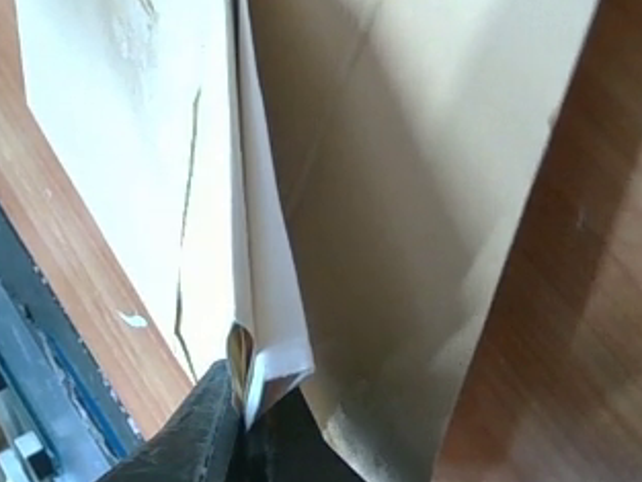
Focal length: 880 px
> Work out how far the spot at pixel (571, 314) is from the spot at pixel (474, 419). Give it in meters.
They're about 0.035 meters apart.
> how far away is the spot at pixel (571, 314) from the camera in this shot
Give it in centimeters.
That's 10.0 centimeters.
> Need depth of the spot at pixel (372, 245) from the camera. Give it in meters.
About 0.124 meters.
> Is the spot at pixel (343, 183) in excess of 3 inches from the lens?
Yep
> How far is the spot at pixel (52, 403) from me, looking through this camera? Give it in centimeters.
Roughly 62.1 centimeters from the viewpoint.
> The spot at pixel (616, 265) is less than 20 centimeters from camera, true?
Yep
